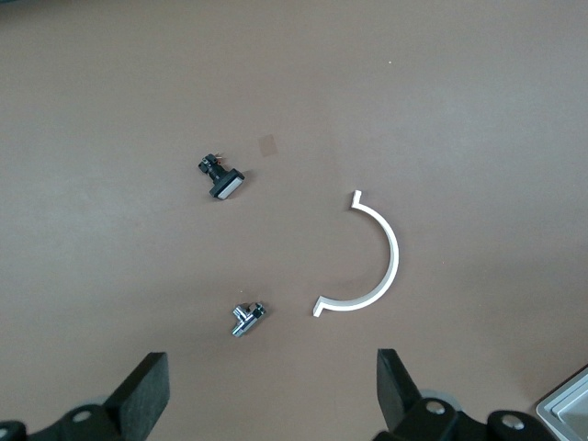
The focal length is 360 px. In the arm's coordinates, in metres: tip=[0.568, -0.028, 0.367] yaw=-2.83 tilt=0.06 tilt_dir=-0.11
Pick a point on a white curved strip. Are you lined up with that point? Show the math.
White curved strip: at (323, 303)
Spot straight below the gripper: (304, 249)
Gap right in the image ~ 0.028 m
Gap up in the image ~ -0.078 m
Image right, in the arm's axes = (cos(yaw), sin(yaw)) = (cos(-2.83), sin(-2.83)) = (-0.952, -0.307)
Image up, in the arm's axes = (-sin(yaw), cos(yaw)) = (0.307, -0.952)
Move = gap right * image right + gap up * image up = 0.028 * (-0.952, -0.307) + (-0.078) * (0.307, -0.952) = (-0.051, 0.066) m
New position = tip + move = (0.568, -0.028) + (-0.051, 0.066) = (0.517, 0.038) m
Distance to move = sqrt((-0.051)**2 + 0.066**2) = 0.083 m
Lined up (within 0.02 m)? 0.083 >= 0.02, so no
